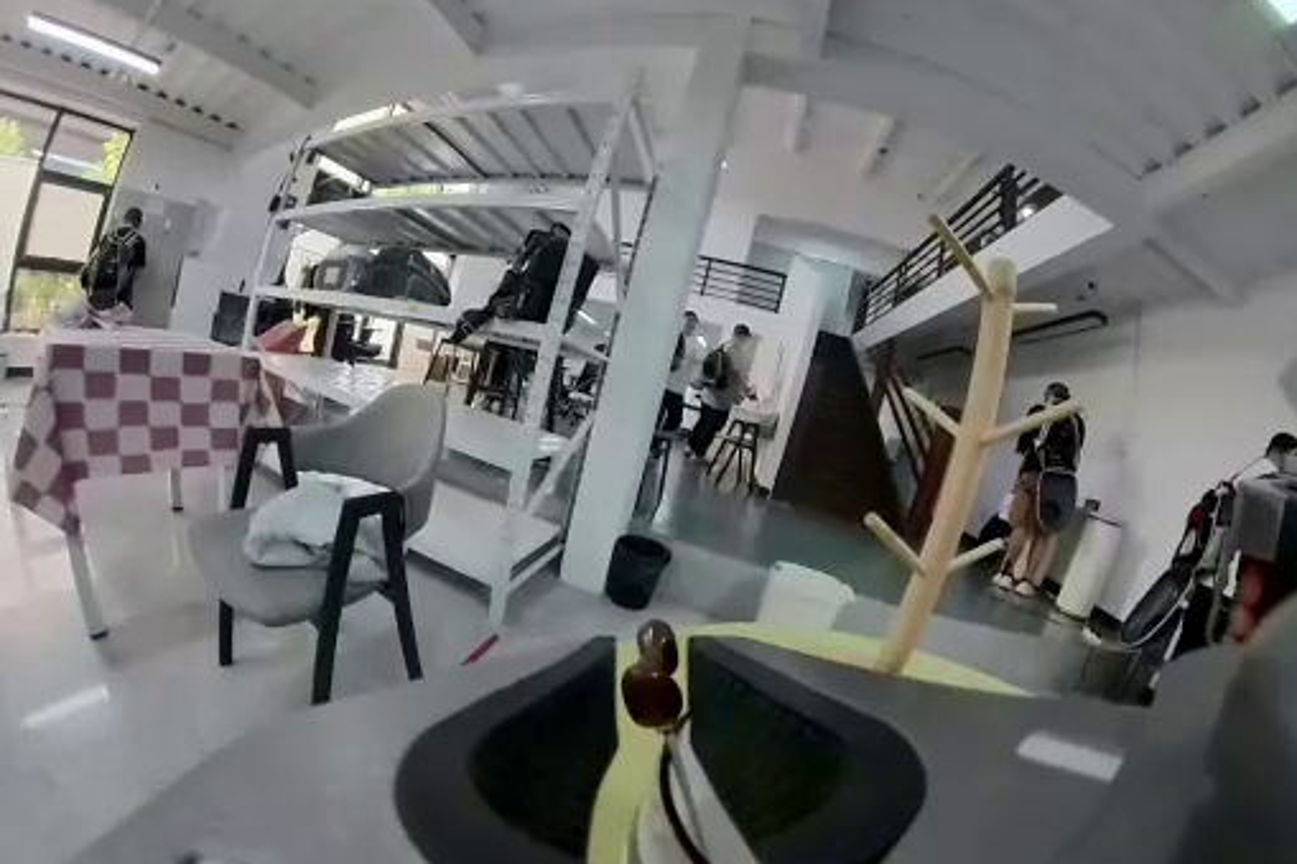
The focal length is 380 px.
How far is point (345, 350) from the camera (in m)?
3.633
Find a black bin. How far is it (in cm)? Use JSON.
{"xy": [638, 564], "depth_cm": 166.6}
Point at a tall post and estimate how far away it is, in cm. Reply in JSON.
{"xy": [679, 215], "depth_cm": 153.3}
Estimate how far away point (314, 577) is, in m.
0.598
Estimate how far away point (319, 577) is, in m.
0.606
